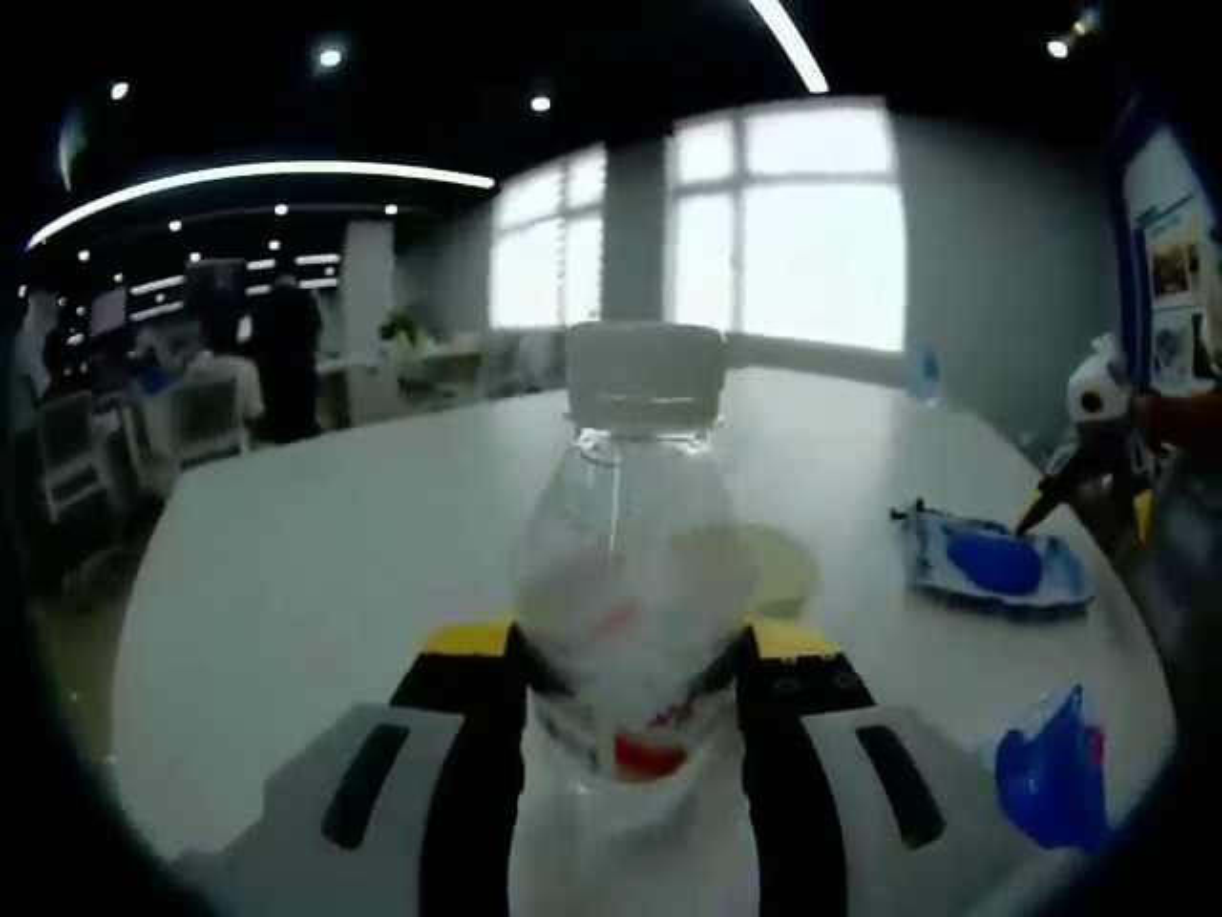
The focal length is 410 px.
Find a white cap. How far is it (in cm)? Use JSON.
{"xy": [642, 377], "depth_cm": 7.1}
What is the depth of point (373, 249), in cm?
419.9
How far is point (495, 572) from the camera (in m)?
0.278
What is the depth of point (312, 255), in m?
3.968
